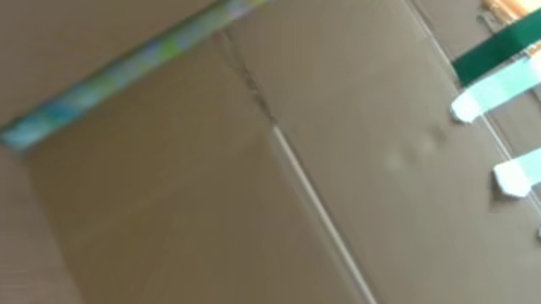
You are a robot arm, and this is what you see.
depth of the surface at (125, 112)
In cm, please. Format: JSON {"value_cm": 93}
Find the depth of the surface at (68, 73). In cm, please. Format: JSON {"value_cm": 87}
distance camera the surface at (435, 272)
In cm, please. Format: JSON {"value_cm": 73}
The surface at (455, 118) or the surface at (173, 114): which one is nearer the camera? Format: JSON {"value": "surface at (455, 118)"}
From this vantage point, how far off is the surface at (346, 20)? In cm, please. Format: JSON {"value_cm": 86}
how far the surface at (455, 118) from the surface at (173, 114)
In cm, please. Format: JSON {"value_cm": 49}
